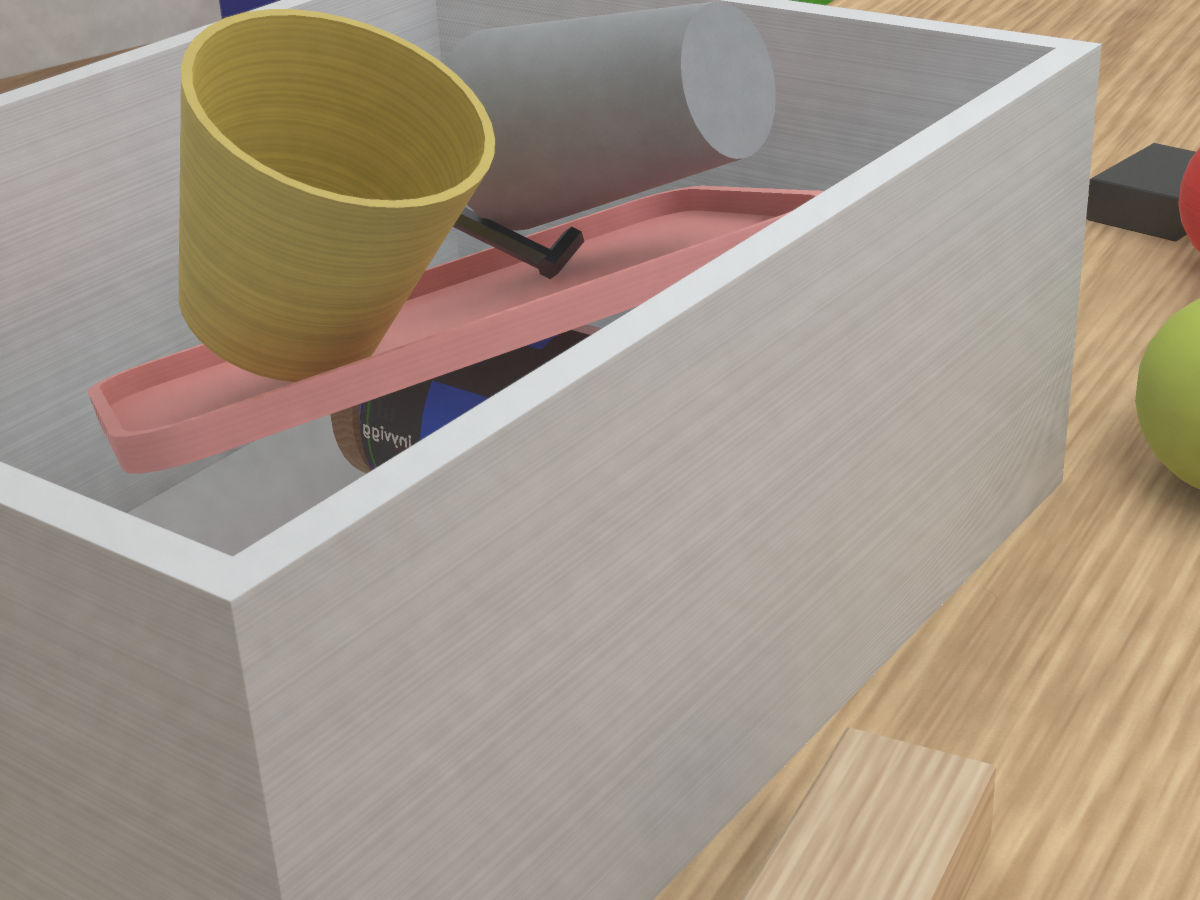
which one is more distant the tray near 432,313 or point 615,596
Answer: the tray near 432,313
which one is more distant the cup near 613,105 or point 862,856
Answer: the cup near 613,105
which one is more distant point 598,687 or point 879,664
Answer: point 879,664
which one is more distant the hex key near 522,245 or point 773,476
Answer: the hex key near 522,245
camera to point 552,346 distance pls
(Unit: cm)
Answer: 62.5 centimetres
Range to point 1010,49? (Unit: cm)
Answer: 61.8 centimetres
